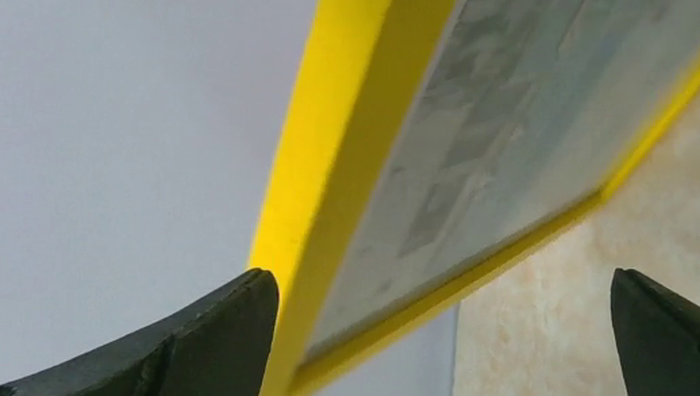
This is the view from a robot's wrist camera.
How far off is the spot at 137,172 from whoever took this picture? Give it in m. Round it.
The depth is 0.57 m.

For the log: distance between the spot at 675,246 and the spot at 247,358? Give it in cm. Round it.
About 36 cm apart.

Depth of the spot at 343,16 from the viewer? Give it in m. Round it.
I'd estimate 0.13 m.

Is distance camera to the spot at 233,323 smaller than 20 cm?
Yes

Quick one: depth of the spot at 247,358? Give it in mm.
It's about 131 mm away.

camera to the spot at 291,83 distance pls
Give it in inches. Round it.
24 in or so.

